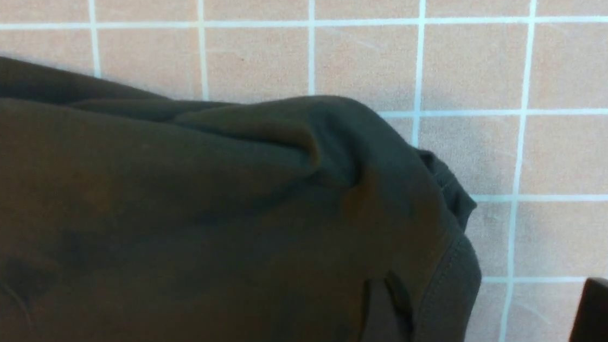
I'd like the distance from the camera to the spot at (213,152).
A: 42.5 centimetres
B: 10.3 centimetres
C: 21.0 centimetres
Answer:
C
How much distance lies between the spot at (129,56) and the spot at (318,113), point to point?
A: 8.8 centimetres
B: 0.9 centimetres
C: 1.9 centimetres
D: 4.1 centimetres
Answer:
A
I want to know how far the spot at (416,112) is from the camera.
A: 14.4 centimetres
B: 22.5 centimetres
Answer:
B
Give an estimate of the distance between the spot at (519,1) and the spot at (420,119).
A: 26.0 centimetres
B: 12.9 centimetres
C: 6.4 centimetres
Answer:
C
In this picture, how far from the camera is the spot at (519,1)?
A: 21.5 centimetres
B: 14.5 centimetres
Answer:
A
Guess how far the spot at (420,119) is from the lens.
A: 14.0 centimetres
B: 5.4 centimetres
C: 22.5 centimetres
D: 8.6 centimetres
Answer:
C
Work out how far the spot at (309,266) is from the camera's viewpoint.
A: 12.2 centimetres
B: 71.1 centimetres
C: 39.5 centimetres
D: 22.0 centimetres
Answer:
D
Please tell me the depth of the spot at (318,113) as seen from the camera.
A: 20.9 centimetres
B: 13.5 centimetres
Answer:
A
